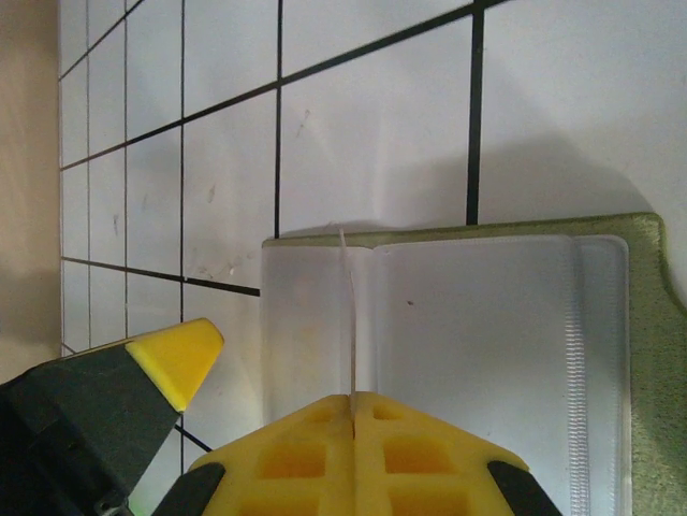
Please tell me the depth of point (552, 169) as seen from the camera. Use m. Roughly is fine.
It's 0.11 meters away.
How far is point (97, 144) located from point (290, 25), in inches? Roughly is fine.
~11 inches
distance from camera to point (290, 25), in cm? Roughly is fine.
Point (290, 25) sits about 19 centimeters away.
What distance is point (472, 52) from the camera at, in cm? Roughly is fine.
13 centimeters from the camera.
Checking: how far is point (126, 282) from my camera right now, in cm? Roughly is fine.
I'd estimate 34 centimeters.
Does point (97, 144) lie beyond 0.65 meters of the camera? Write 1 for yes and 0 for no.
0
